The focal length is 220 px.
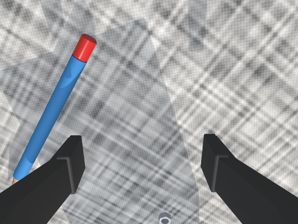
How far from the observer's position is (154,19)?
130 millimetres

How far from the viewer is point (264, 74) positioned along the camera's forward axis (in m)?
0.142

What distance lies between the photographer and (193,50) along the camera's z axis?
5.36 inches

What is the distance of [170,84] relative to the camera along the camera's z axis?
0.145 m

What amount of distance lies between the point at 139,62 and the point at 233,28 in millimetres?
59

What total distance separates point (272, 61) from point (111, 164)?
132mm

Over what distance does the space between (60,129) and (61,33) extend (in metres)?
0.067

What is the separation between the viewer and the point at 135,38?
13.4cm

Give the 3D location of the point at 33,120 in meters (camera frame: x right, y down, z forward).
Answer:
(-0.083, 0.006, 0.156)

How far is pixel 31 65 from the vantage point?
0.141m

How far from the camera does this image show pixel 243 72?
14.1 cm

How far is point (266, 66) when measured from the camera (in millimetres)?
140

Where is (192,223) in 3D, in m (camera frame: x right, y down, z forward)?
(0.038, 0.098, 0.194)

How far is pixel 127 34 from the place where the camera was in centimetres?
13.3

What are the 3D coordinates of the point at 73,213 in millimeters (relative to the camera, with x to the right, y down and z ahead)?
(-66, 88, 192)

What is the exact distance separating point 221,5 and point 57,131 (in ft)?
0.443

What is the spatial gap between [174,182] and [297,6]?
5.55 inches
